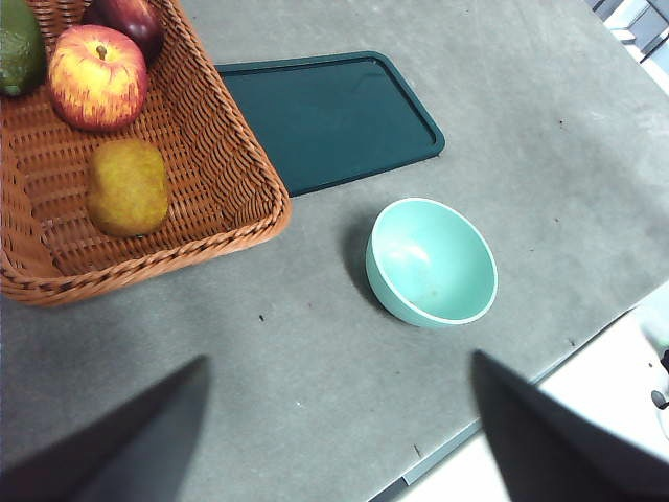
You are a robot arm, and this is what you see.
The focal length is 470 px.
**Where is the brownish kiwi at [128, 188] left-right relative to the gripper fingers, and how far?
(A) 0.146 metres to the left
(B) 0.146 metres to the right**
A

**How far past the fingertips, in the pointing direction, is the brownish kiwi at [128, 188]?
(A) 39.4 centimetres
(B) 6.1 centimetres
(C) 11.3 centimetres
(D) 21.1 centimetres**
D

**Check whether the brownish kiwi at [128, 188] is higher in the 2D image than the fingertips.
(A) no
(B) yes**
B

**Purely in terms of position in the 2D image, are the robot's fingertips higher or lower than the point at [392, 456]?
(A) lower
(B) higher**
B

